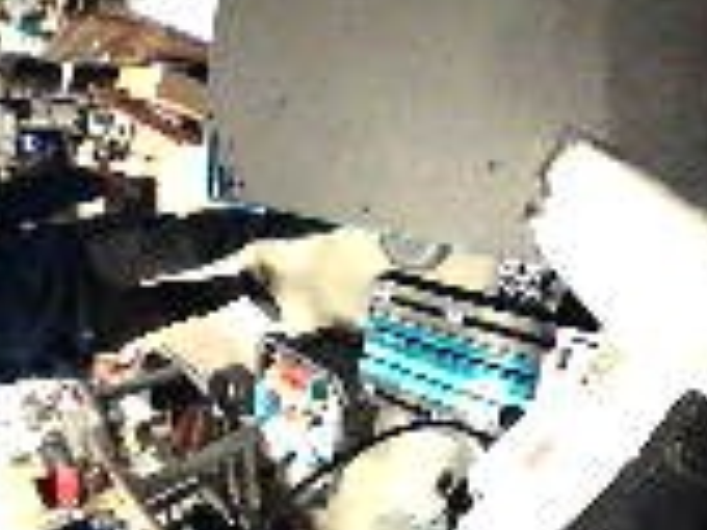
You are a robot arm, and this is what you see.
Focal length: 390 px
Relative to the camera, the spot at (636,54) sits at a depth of 9.1 inches.
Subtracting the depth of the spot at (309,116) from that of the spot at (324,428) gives 38.4 inches.
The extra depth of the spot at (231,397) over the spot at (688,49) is 80.7 inches.
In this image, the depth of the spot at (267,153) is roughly 19.9 inches.
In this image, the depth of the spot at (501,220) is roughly 12.7 inches.
